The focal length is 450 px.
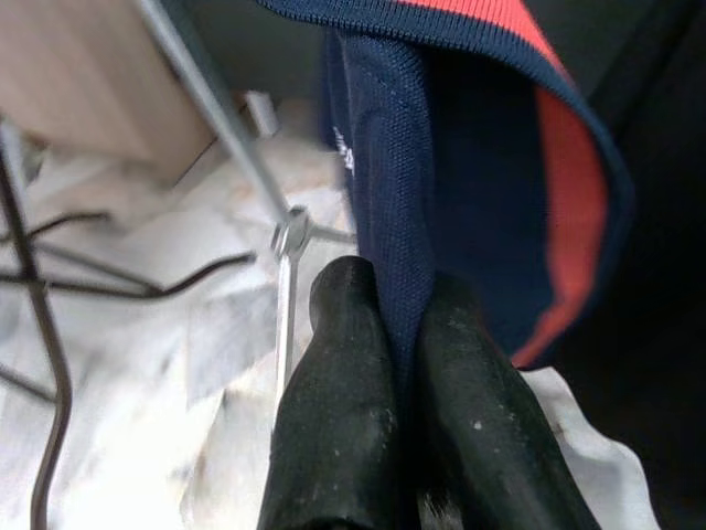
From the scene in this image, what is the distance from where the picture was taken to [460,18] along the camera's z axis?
68 mm

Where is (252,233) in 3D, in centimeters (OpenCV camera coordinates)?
(-24.4, -7.5, 104.7)

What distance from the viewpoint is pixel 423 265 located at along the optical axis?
70 mm

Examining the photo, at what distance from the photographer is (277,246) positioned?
62.2cm

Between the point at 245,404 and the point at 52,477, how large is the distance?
31.2cm

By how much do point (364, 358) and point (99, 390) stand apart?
95.2 centimetres

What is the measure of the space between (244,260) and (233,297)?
84mm

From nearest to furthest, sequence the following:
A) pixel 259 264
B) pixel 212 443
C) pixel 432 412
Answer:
1. pixel 432 412
2. pixel 212 443
3. pixel 259 264

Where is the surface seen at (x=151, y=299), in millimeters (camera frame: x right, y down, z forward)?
(-351, 59, 767)

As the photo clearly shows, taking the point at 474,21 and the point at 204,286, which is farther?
the point at 204,286

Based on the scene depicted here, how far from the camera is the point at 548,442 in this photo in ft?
0.187

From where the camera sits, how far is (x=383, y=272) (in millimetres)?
71

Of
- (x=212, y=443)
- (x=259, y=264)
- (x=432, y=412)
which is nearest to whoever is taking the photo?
(x=432, y=412)

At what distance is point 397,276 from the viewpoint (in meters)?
0.070

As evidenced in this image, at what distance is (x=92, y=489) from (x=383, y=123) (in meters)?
0.901

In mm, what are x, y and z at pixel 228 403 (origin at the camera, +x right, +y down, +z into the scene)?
(-230, 248, 806)

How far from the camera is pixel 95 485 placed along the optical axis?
750mm

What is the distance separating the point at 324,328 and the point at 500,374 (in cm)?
2.6

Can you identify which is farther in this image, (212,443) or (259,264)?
(259,264)

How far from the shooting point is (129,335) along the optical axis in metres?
0.909

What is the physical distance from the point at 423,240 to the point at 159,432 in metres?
0.860

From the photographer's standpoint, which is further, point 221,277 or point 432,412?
point 221,277

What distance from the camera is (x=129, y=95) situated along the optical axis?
972 millimetres
